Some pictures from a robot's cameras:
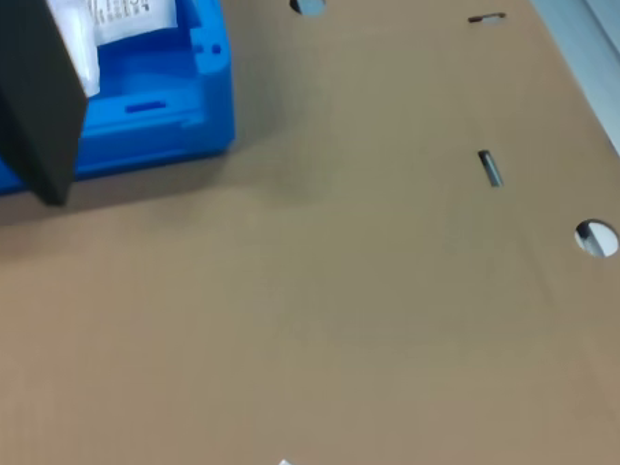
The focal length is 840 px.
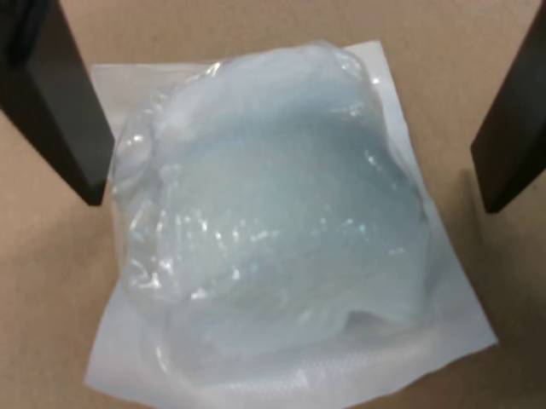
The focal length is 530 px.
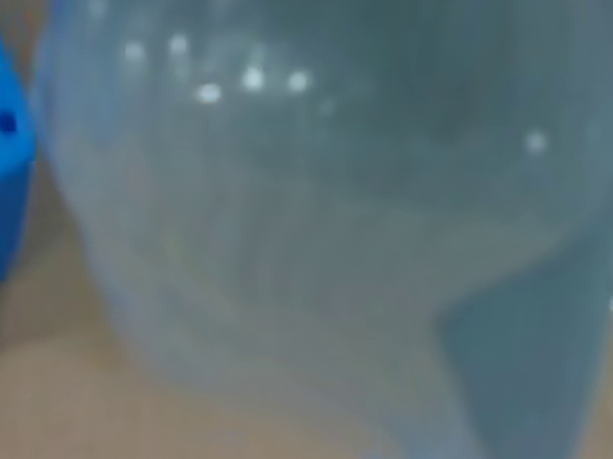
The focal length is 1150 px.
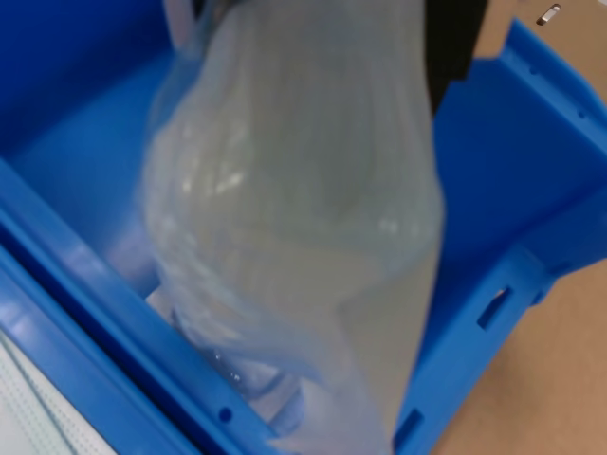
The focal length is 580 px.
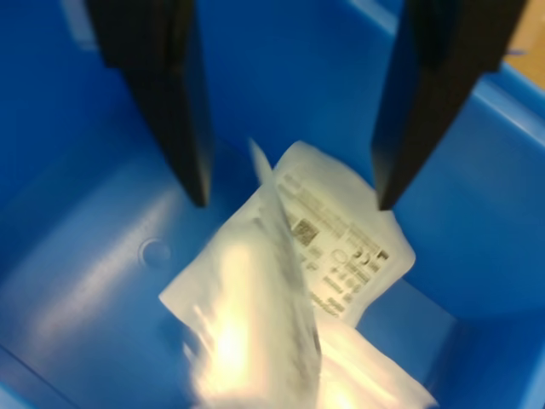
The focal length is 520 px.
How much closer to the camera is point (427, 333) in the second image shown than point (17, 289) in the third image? 10.8 inches
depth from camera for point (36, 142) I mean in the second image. 3.7 inches
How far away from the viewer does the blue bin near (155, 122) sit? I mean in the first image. 17.5 inches
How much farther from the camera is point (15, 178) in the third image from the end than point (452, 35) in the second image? 5.5 inches
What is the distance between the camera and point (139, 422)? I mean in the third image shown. 14.2 inches
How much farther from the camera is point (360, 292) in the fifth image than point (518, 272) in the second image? 3.7 inches
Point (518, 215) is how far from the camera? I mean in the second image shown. 4.7 inches
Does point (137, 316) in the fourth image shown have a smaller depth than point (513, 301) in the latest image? yep
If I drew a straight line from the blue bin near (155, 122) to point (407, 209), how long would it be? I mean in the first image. 5.9 inches
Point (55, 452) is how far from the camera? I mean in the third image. 13.8 inches
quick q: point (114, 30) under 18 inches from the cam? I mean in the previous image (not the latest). yep
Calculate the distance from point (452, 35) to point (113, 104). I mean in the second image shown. 3.7 inches
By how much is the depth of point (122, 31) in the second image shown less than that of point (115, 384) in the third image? 8.3 inches
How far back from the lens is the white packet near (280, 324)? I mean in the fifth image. 7.4 inches
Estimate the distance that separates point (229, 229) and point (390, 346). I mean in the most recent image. 3.9 inches
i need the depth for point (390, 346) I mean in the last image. 9.6 inches
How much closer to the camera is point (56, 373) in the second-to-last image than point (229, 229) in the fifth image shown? 3.3 inches
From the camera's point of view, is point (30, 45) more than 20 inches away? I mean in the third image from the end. nope
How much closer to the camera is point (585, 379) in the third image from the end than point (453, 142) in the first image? 4.9 inches
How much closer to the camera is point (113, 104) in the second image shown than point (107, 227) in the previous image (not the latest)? 5.0 inches
